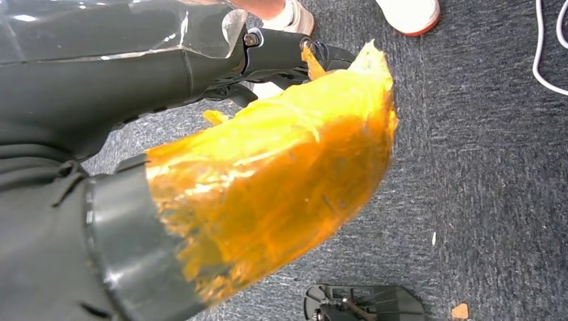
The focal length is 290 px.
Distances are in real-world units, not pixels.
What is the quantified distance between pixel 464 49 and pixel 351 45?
0.903ft

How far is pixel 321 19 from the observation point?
85.7cm

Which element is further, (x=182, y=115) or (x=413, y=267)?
(x=182, y=115)

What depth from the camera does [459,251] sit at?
1.921ft

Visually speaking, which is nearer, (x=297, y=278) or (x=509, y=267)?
(x=509, y=267)

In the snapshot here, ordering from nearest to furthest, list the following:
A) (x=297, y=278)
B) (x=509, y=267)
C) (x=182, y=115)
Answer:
(x=509, y=267)
(x=297, y=278)
(x=182, y=115)

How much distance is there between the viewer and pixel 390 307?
0.604 metres

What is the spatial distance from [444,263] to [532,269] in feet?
0.470

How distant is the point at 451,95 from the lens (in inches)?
25.78

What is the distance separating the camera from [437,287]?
0.589 m

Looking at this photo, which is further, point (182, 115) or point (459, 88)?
point (182, 115)

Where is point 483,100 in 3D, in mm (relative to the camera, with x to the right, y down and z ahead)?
(435, -126, 623)

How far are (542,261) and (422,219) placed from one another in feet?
0.686

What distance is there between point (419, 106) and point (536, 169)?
10.07 inches

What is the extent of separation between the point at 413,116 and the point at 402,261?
334 mm

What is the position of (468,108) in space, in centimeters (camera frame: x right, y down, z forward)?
(40.7, -11.0, 63.3)

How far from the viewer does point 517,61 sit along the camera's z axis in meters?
0.610

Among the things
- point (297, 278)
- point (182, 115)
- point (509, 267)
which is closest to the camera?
point (509, 267)

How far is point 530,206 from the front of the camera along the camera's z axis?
21.60 inches

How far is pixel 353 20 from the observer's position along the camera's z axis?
2.664 ft

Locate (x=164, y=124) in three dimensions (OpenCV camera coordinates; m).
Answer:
(-0.453, -0.128, 1.089)

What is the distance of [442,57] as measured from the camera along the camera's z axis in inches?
26.86

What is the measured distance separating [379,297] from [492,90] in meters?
0.511
